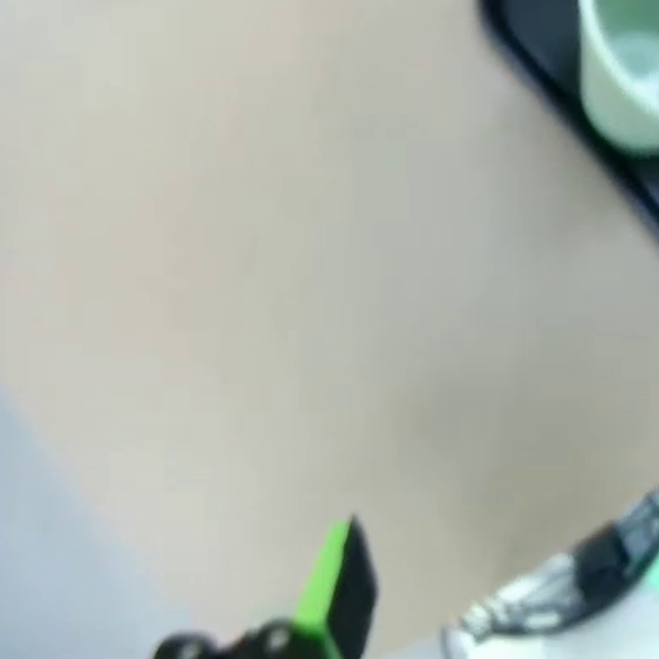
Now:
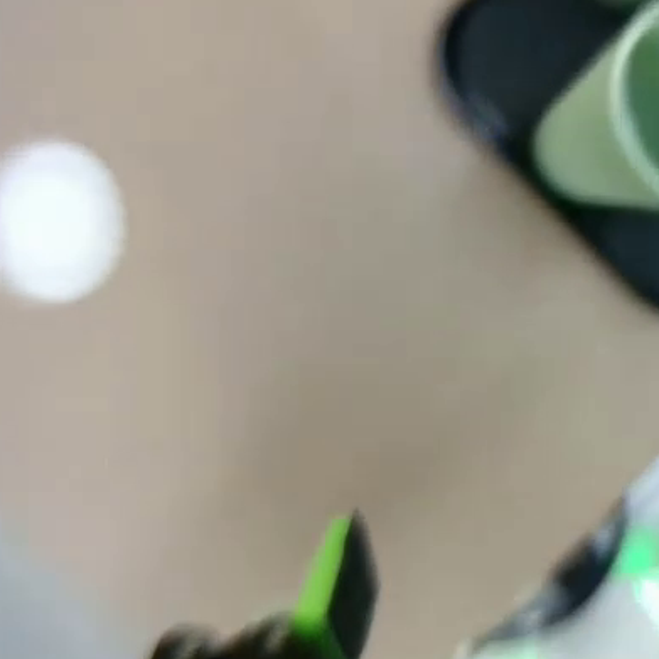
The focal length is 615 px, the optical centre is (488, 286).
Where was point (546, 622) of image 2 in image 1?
[560, 627]
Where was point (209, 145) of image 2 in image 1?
[249, 62]
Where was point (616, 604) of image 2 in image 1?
[636, 618]
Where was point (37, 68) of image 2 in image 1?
out of view
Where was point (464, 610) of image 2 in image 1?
[453, 591]
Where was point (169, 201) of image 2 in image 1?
[205, 114]
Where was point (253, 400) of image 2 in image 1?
[262, 322]
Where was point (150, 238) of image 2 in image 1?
[185, 149]
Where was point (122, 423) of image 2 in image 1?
[139, 330]
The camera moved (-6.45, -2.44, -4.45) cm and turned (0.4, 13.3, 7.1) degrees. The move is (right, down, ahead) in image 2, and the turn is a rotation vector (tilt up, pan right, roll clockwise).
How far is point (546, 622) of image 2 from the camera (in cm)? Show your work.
Match in image 1: (560, 627)
Lens distortion: too large to triangulate
Depth by eye ~ 52.6 cm
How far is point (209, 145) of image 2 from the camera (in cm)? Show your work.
Match in image 1: (249, 62)
Lens distortion: too large to triangulate
Depth by eye ~ 33.1 cm
